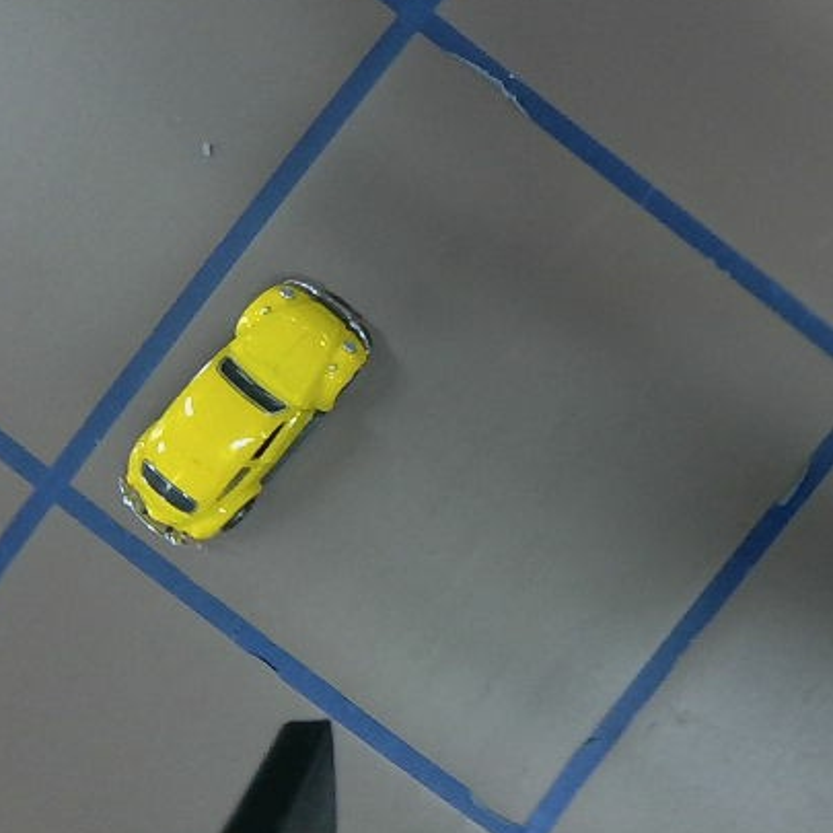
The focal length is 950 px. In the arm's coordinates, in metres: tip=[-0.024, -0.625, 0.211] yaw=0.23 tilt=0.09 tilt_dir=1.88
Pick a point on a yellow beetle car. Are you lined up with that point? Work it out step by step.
Yellow beetle car: pixel (198, 467)
Where the gripper would land: (584, 527)
Offset right in the picture ≈ -0.140 m
Offset up in the picture ≈ 0.032 m
Picture right, in the arm's axes = (cos(yaw), sin(yaw)) = (cos(0.23), sin(0.23)) = (0.974, 0.228)
Picture up, in the arm's axes = (-sin(yaw), cos(yaw)) = (-0.228, 0.974)
Move = offset right × picture right + offset up × picture up = -0.140 × (0.974, 0.228) + 0.032 × (-0.228, 0.974) = (-0.144, -0.001) m
Goal = tip + move = (-0.024, -0.625) + (-0.144, -0.001) = (-0.168, -0.626) m
Distance to move = √((-0.144)² + (-0.001)²) = 0.144 m
Lined up (within 0.02 m)? 0.144 ≥ 0.02, so no
